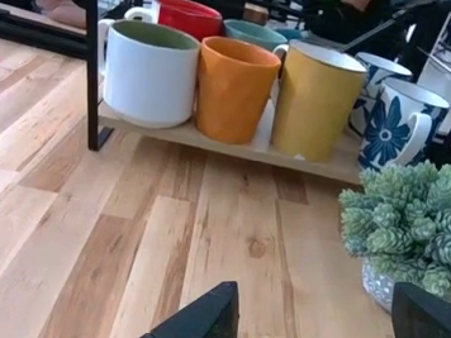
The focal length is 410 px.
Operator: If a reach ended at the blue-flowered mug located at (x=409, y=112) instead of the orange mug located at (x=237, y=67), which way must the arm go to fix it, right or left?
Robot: Left
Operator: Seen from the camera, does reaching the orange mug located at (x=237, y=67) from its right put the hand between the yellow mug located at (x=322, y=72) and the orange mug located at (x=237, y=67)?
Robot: Yes
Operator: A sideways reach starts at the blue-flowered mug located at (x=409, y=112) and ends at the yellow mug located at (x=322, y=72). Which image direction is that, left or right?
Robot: Left
